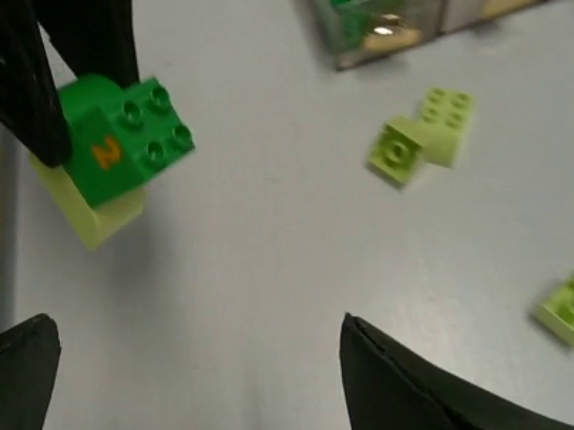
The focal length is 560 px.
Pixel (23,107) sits 8 inches from the camera.
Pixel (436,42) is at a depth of 18 inches.
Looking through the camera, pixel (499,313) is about 14 inches away.
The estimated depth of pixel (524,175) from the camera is 16 inches.
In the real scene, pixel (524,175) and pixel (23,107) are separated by 13 inches, point to point.
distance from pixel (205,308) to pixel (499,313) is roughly 7 inches
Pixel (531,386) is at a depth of 13 inches.
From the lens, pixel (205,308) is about 15 inches away.
